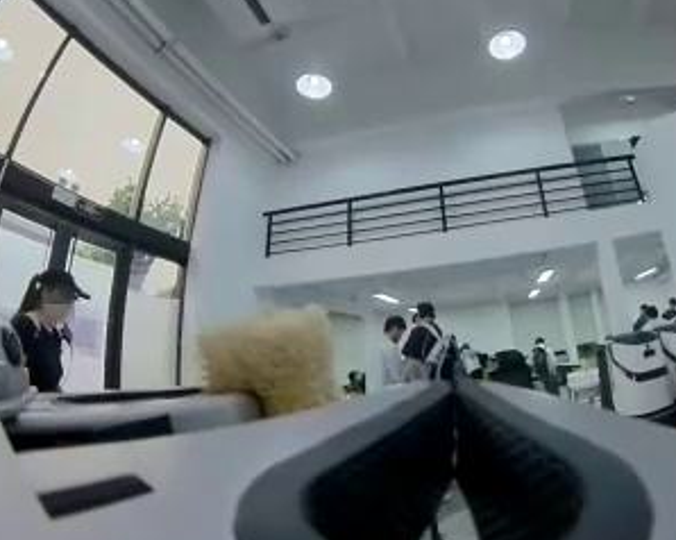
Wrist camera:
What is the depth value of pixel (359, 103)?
around 5.73m
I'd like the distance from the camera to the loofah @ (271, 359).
around 0.17m
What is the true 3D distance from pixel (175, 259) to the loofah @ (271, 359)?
around 5.15m
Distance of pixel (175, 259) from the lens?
around 4.83m
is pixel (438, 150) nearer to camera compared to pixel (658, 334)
nope
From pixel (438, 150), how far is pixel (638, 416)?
around 4.55m
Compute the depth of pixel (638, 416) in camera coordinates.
around 2.43m
